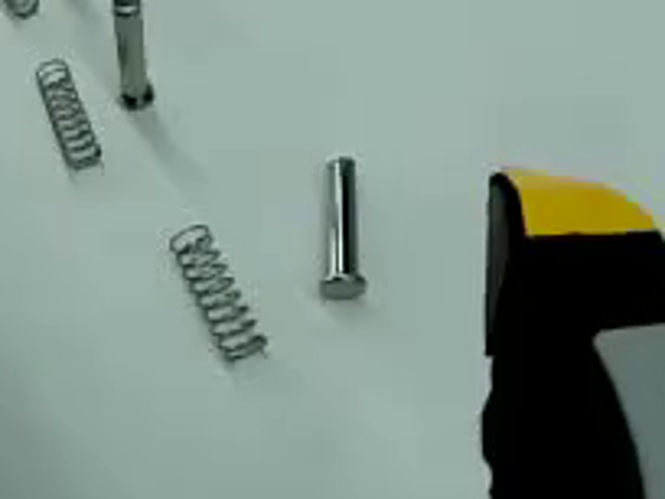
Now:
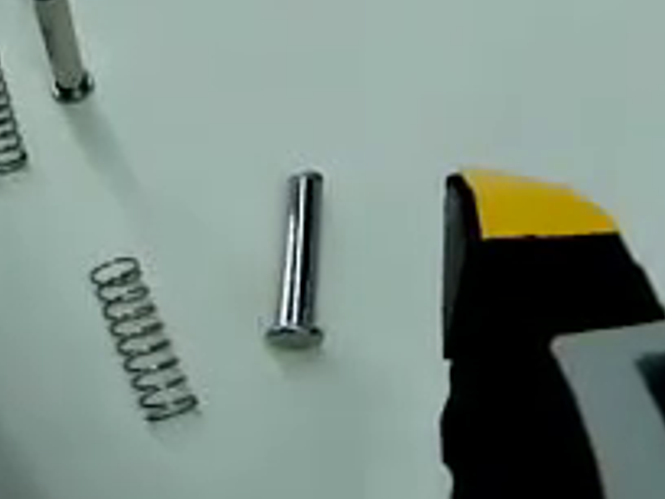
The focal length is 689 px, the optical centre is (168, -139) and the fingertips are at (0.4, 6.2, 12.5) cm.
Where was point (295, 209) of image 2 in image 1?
[334, 188]
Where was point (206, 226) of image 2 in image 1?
[261, 204]
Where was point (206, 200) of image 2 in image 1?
[257, 184]
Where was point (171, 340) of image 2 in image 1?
[241, 293]
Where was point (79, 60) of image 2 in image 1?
[144, 73]
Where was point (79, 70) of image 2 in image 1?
[144, 81]
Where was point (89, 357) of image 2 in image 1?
[171, 310]
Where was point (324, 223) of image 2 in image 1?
[359, 198]
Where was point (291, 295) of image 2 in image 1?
[336, 255]
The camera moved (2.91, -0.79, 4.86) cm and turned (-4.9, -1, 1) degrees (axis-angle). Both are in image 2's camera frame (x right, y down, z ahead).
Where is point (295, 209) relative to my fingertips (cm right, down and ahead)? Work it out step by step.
In image 1: (334, 188)
Lens distortion: large, but it has little effect on this depth
Without the rotation = (334, 188) rotated by (4.9, 1, -1) degrees = (346, 117)
Disparity in y = 117 − 209 = -92 px
Pixels from centre = 117 − (-139) = 256 px
Depth = (focal length × move down − pixels from centre × move ahead) ÷ disparity = (689 × (-0.79) − 256 × 4.86) ÷ (-92) = (-544.31 − 1244.16) ÷ (-92) = -1788.47 ÷ (-92) = 19.4 cm
Right of the camera ≈ 4.0 cm
Down from the camera ≈ 11.0 cm
From the fingertips = (right, down, depth) − fingertips = (4.0, 11.0, 19.4) − (0.4, 6.2, 12.5) = (3.6, 4.8, 6.9) cm
Between the fingers? no
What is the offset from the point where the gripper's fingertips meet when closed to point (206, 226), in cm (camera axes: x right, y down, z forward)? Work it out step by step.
In image 1: (261, 204)
Lens distortion: large, but it has little effect on this depth
Without the rotation = (261, 204) rotated by (4.9, 1, -1) degrees = (275, 132)
Disparity in y = 132 − 226 = -94 px
Pixels from centre = 132 − (-139) = 271 px
Depth = (focal length × move down − pixels from centre × move ahead) ÷ disparity = (689 × (-0.79) − 271 × 4.86) ÷ (-94) = (-544.31 − 1317.06) ÷ (-94) = -1861.37 ÷ (-94) = 19.8 cm
Right of the camera ≈ 1.2 cm
Down from the camera ≈ 11.7 cm
From the fingertips = (right, down, depth) − fingertips = (1.2, 11.7, 19.8) − (0.4, 6.2, 12.5) = (0.8, 5.5, 7.3) cm
Between the fingers? no
